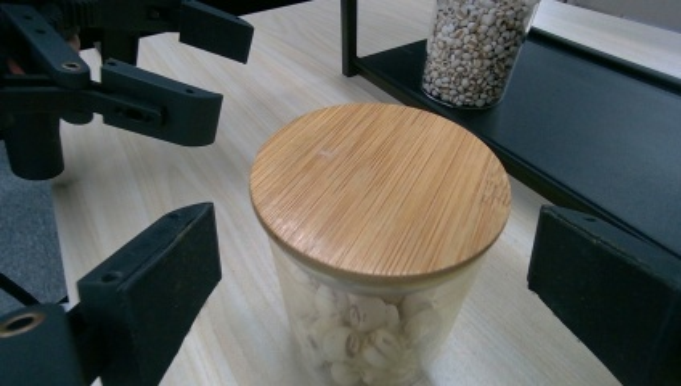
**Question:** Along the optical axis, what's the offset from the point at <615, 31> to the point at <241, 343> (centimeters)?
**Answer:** -27.7

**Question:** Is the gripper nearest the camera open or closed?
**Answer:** Open

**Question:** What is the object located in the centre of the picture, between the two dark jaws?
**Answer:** A clear jar with a wooden lid

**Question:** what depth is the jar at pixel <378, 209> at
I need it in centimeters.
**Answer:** 9.6

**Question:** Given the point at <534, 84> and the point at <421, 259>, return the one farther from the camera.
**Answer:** point at <534, 84>

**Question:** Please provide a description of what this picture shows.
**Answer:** The picture shows dark gripper jaws on either side of a clear, wooden-lidded jar of pale contents on a light wood-grain table, with another container of small pale grains on a black shelf behind it and a second dark mechanical device at the upper left.

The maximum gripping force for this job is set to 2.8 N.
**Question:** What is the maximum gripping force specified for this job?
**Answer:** 2.8 N

